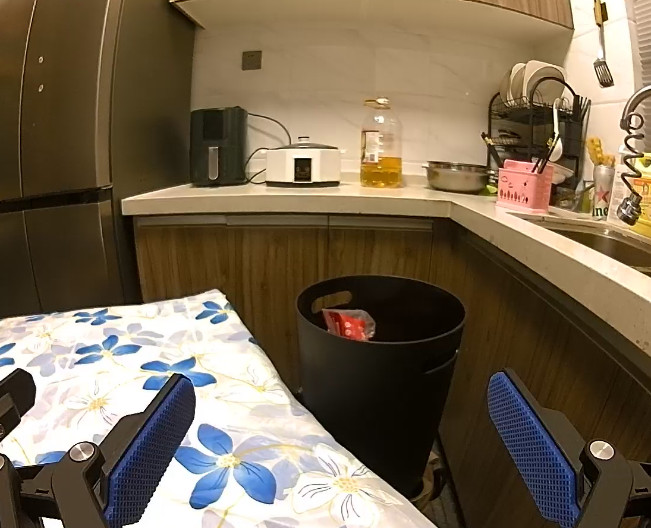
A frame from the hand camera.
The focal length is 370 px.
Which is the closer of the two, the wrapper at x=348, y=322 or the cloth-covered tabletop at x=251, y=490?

The cloth-covered tabletop

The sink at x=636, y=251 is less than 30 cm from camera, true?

No

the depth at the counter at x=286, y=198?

Roughly 96.6 cm

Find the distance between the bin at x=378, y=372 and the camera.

Roughly 37.1 cm

